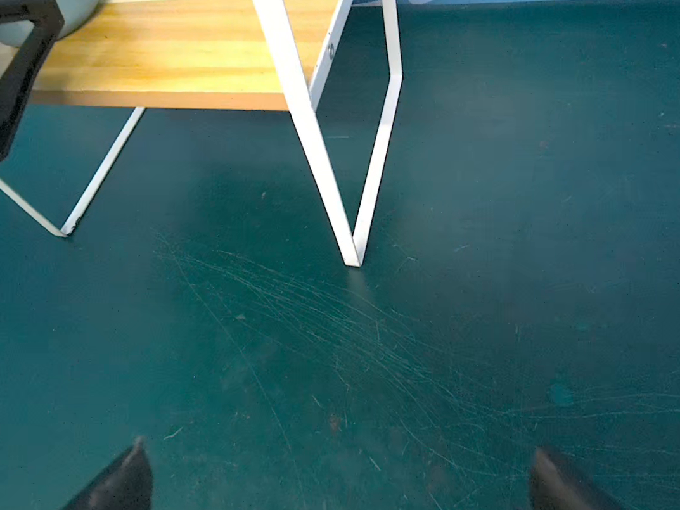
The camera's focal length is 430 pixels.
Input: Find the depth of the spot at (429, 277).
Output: 0.322 m.
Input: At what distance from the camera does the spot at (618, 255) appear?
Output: 0.306 m.
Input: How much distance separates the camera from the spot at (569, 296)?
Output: 0.297 m.
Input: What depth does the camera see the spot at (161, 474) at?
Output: 0.285 m.
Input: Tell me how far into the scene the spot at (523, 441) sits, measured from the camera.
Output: 0.261 m.
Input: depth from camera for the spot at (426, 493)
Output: 0.257 m.
